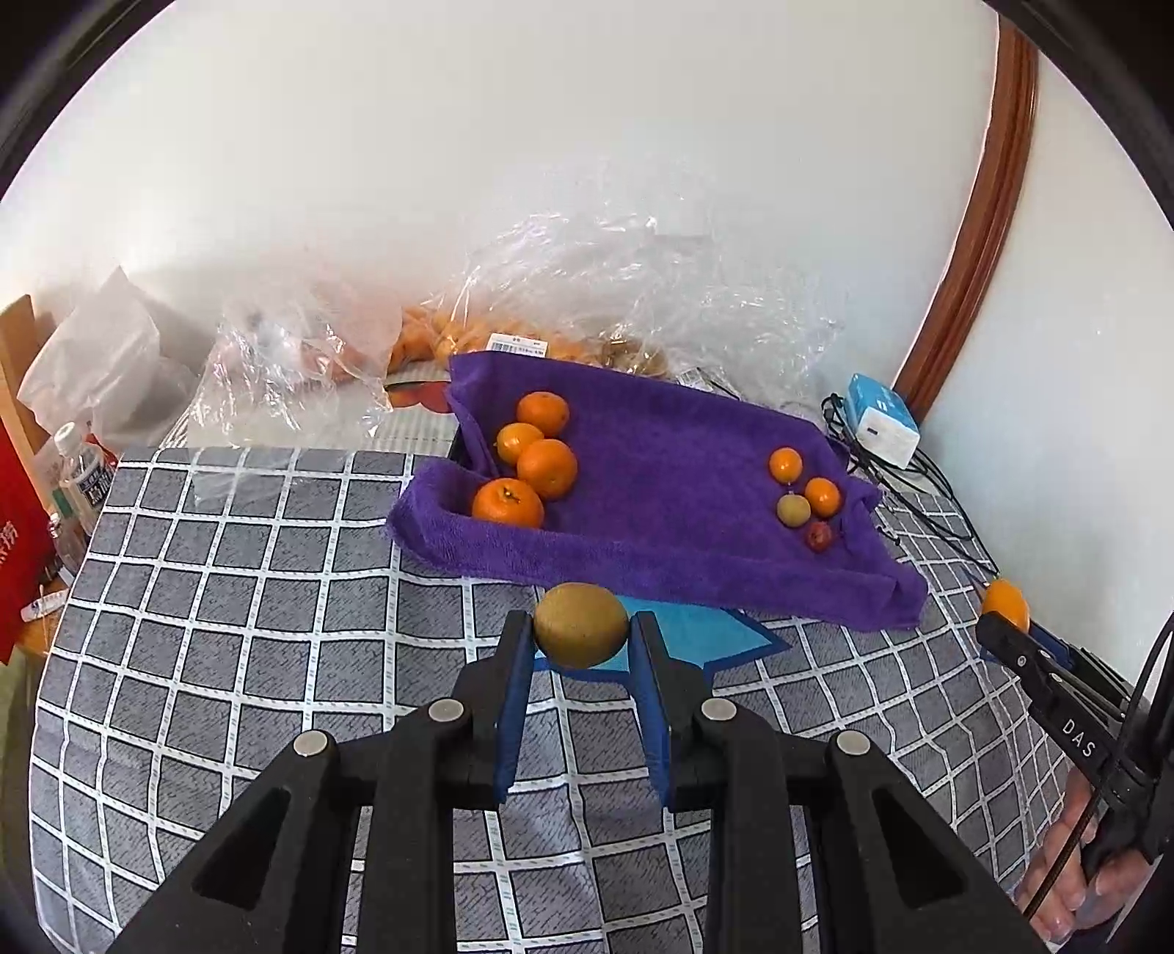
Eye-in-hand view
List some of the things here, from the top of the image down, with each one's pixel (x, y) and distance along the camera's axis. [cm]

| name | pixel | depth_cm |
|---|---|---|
| clear plastic bag | [629, 295] | 43.5 |
| clear plastic bag | [290, 363] | 29.0 |
| blue and white box | [879, 419] | 46.2 |
| purple towel | [673, 498] | 32.7 |
| small red fruit | [819, 536] | 31.3 |

